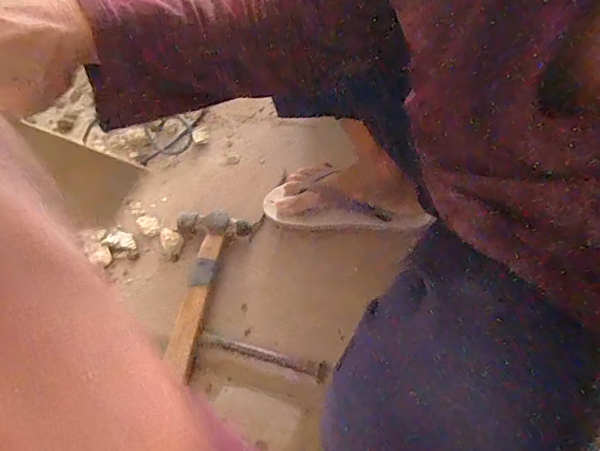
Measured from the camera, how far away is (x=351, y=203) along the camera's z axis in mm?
657

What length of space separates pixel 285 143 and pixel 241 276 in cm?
24.9

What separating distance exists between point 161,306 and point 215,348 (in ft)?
0.348

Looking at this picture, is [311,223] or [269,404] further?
[311,223]

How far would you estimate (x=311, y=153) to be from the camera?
2.435ft

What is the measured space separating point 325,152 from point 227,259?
0.244 metres

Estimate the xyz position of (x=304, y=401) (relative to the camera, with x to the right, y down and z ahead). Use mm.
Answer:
(5, 223, 564)

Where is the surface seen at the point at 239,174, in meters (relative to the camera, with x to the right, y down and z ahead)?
(-0.100, -0.085, 0.736)

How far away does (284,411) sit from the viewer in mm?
555

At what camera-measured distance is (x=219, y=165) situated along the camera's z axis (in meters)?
0.744

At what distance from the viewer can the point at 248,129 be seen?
2.497ft

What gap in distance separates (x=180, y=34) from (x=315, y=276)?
0.391m

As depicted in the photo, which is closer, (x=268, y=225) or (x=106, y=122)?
(x=106, y=122)

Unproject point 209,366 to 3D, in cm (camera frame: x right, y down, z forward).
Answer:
(-11.8, 18.4, 57.8)

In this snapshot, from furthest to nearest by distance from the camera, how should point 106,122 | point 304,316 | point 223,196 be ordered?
point 223,196 > point 304,316 > point 106,122

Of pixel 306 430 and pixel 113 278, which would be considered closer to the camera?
pixel 306 430

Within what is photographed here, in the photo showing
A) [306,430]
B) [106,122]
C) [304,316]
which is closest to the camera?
[106,122]

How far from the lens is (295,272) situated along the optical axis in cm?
64.4

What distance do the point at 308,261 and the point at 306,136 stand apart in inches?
8.97

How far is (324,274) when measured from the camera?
643 millimetres

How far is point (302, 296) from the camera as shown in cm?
63.4

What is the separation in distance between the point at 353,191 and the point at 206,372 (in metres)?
0.323

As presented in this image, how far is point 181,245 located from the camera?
0.658 m
